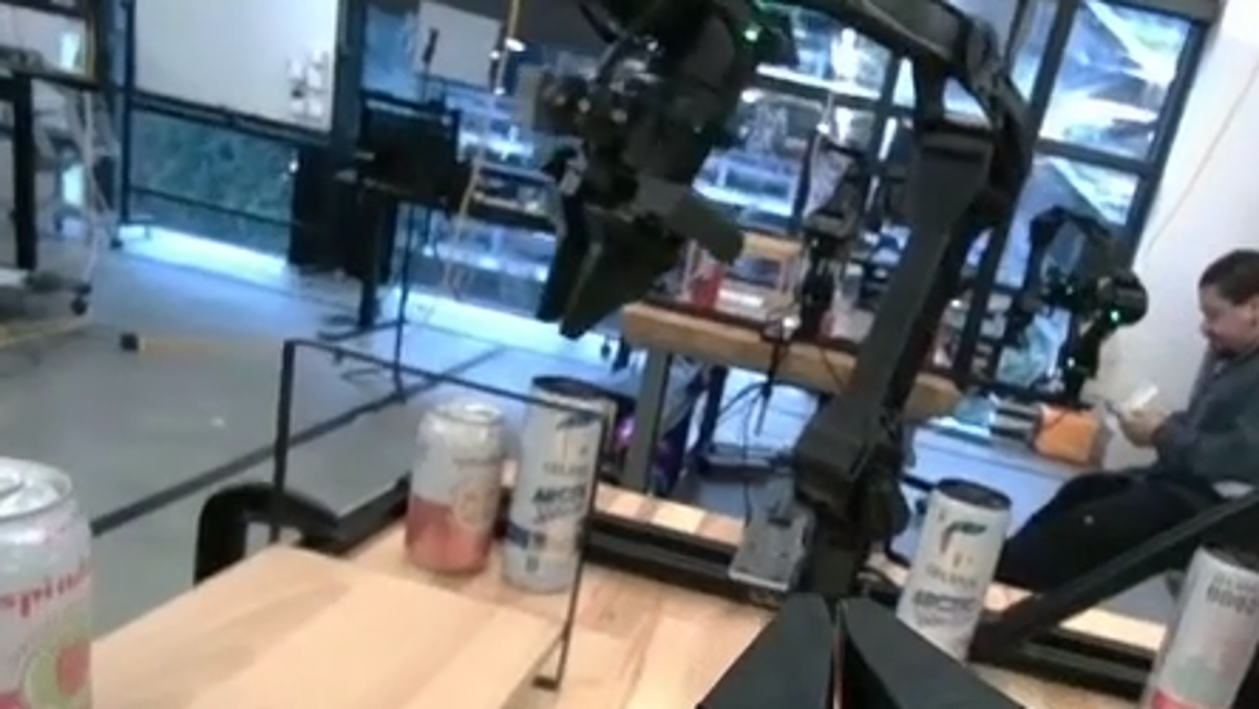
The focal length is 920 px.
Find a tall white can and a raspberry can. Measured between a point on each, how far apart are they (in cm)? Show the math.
Tall white can: pixel (1226, 596), depth ≈ 62.4 cm
Raspberry can: pixel (457, 480), depth ≈ 66.9 cm
Gap in the image plane ≈ 54.4 cm
Depth gap = 66.9 - 62.4 = 4.5 cm
Distance = √(gap in the image plane² + depth gap²) = √(54.4² + 4.5²) = 54.6 cm
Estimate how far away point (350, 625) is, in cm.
51.5
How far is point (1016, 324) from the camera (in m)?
2.631
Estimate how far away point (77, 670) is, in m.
0.344
